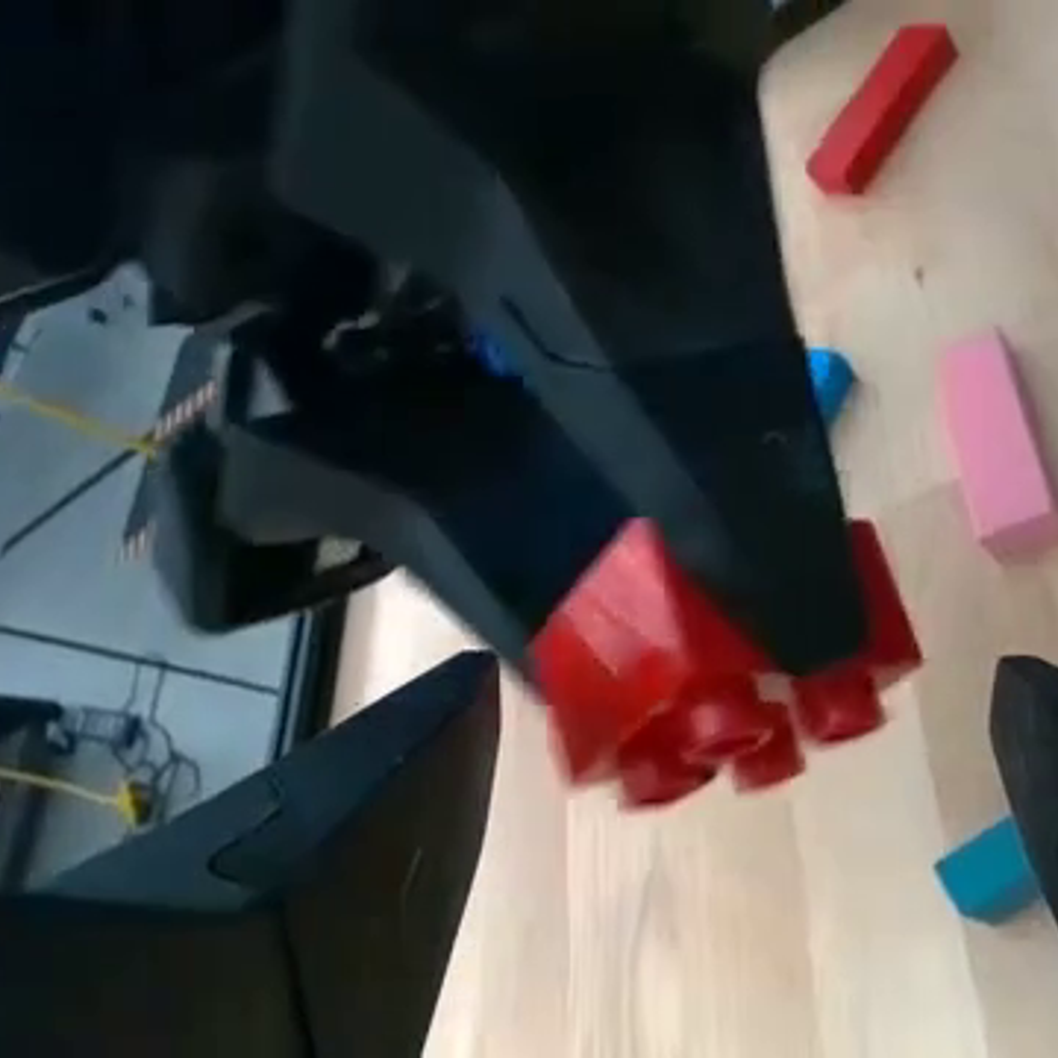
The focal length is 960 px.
From the image, the width of the pink brick is estimated at 2.3 centimeters.
The estimated depth of the red block at (921, 54) from the camera is 38.8 centimeters.
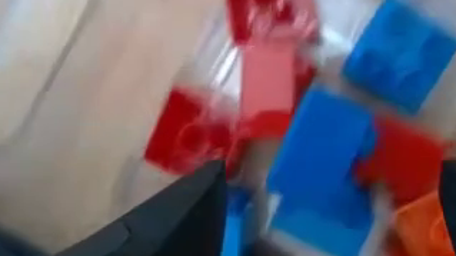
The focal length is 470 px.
From the image, the width of the small blue brick at (405, 49) is estimated at 3.1 centimeters.
The estimated depth of the small blue brick at (405, 49) from the camera is 16.6 centimeters.
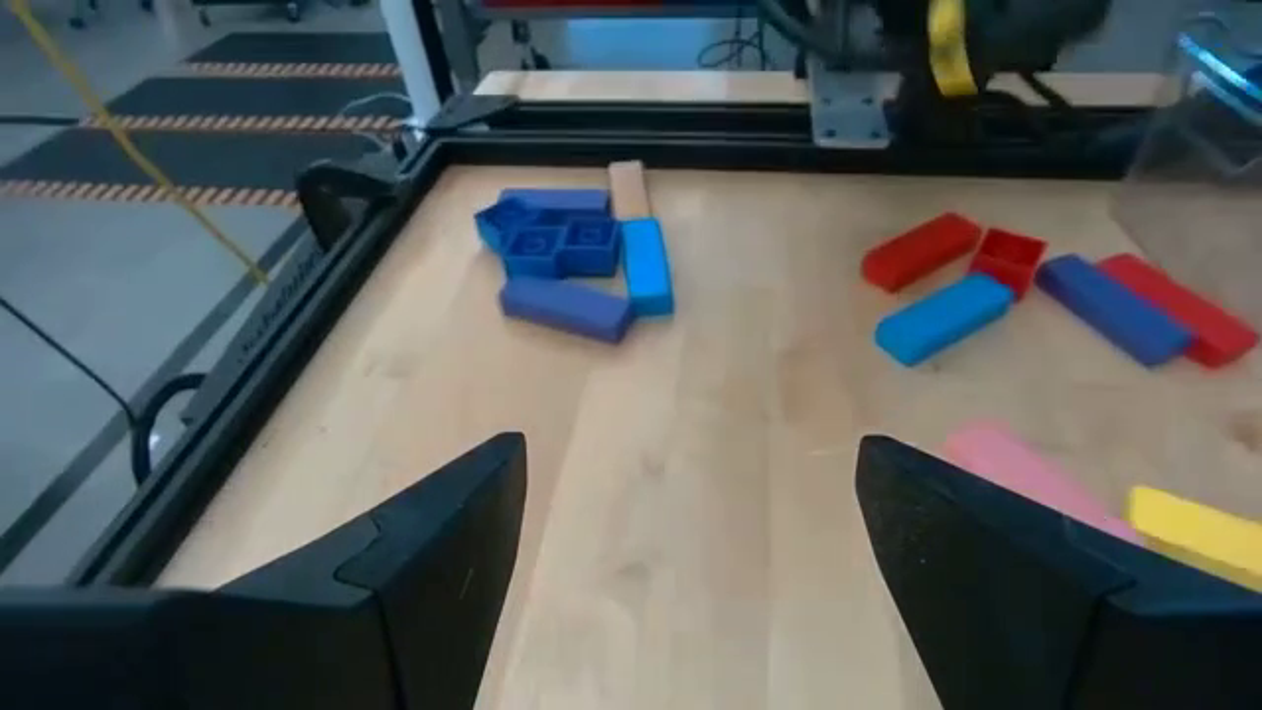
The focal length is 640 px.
From the image, the width of the small blue cube brick at (594, 235) is estimated at 3.3 centimeters.
The estimated depth of the small blue cube brick at (594, 235) from the camera is 39.1 centimeters.
